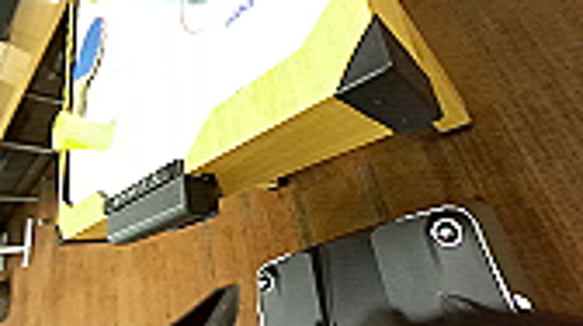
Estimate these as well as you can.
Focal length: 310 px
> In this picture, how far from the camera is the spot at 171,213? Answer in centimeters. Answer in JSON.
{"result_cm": 40.7}
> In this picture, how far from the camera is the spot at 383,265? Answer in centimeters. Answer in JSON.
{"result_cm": 71.5}
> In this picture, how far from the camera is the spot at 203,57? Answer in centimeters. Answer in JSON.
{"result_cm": 40.1}
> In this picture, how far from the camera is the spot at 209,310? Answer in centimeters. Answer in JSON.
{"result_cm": 11.4}
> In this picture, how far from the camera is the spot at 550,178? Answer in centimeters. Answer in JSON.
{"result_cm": 77.3}
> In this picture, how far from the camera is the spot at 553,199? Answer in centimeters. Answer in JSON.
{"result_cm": 75.9}
